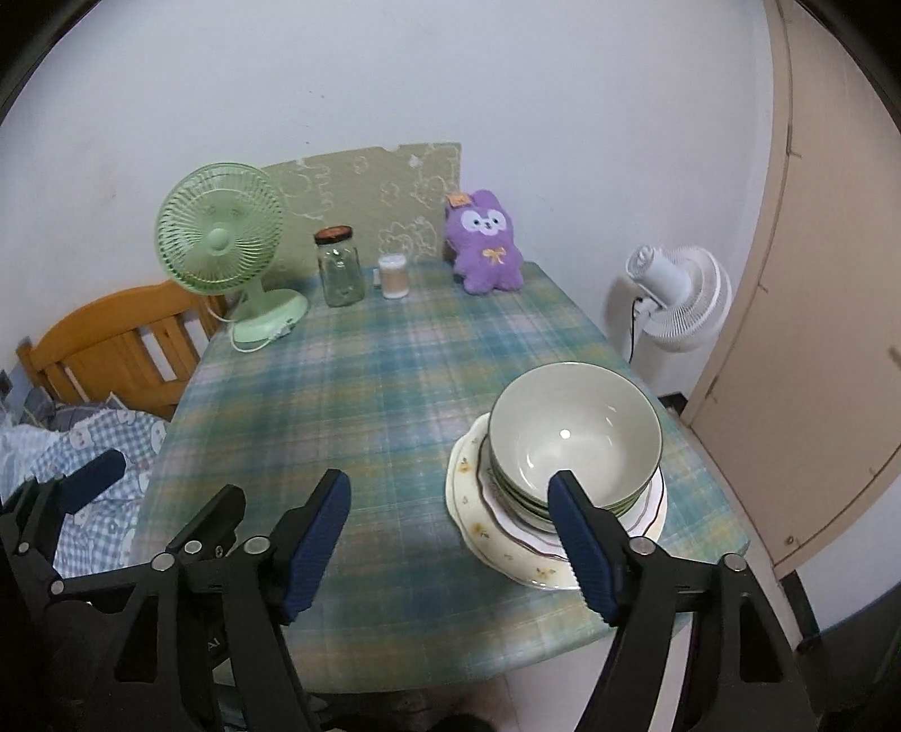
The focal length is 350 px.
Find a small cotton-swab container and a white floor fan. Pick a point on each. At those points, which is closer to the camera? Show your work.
Small cotton-swab container: at (393, 276), depth ≈ 60.9 cm
White floor fan: at (676, 298), depth ≈ 68.2 cm
Depths: 60.9 < 68.2
Closer: small cotton-swab container
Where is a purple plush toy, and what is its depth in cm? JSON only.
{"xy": [484, 250], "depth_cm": 61.3}
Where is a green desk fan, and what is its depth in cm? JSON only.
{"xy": [224, 253], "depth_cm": 40.2}
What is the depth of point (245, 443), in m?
0.380
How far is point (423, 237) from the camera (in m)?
0.704
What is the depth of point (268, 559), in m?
0.067
